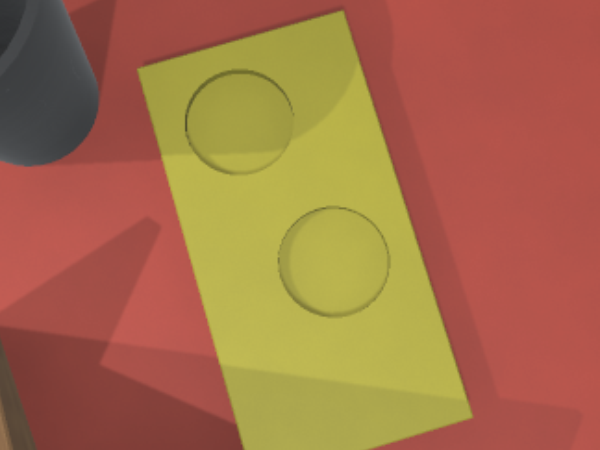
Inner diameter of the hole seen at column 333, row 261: 4 centimetres
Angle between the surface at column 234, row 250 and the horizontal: 0°
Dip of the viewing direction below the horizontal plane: 82°
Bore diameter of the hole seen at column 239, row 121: 4 centimetres
